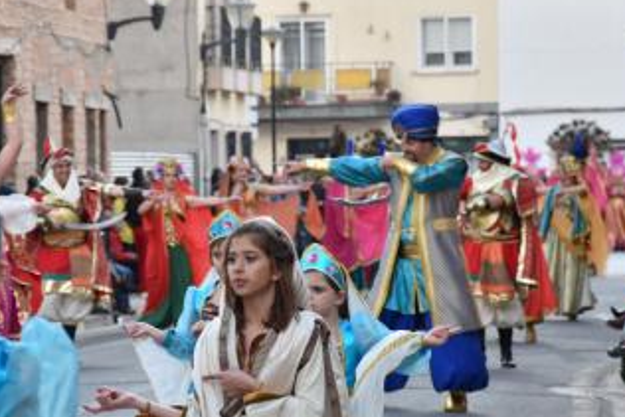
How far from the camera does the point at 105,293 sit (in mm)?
22537

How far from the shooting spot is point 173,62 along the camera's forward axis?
49370 millimetres

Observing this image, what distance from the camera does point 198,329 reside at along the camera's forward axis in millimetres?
8740

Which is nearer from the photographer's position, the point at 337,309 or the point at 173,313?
the point at 337,309

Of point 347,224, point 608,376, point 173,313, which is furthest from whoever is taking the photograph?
point 347,224

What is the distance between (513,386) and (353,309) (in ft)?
30.5

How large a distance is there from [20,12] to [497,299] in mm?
16030

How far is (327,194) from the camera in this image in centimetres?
3184

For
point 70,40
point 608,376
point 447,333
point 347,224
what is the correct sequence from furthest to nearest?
point 70,40 > point 347,224 > point 608,376 > point 447,333

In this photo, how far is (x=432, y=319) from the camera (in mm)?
15041

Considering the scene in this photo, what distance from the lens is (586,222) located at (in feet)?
87.0

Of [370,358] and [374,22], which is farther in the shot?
[374,22]

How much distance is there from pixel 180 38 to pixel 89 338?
25.8 meters

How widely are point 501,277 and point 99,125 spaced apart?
65.4ft

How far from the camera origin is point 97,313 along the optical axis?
2875cm

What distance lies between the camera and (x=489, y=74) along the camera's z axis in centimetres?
6973

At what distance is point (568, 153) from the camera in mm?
27870

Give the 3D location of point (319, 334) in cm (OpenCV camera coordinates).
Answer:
(2, 41, 743)

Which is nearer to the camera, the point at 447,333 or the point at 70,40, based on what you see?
the point at 447,333

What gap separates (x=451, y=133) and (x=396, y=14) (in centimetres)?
422

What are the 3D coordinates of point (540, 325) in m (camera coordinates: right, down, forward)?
(2.58, 1.32, 26.13)

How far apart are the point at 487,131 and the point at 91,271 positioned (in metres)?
47.1

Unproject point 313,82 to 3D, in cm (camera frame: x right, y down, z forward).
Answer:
(3, -391, 7105)
